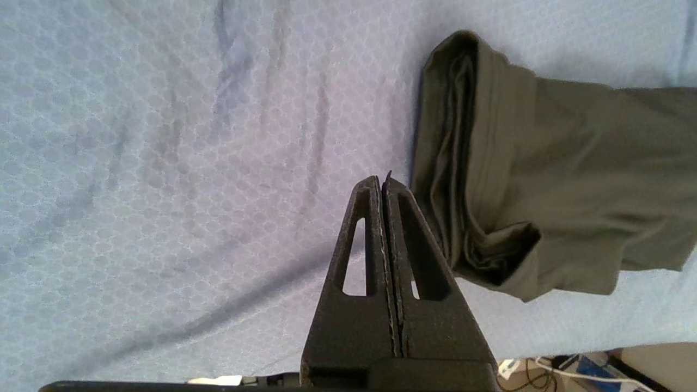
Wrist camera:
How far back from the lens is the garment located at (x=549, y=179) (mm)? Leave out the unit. 260
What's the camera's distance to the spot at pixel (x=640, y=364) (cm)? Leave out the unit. 98.9
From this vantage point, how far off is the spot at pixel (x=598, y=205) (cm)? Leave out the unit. 27.8
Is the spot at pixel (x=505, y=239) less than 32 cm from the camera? yes
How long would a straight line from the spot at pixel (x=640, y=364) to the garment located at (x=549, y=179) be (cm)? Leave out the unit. 110.0
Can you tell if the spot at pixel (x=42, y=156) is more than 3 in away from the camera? yes
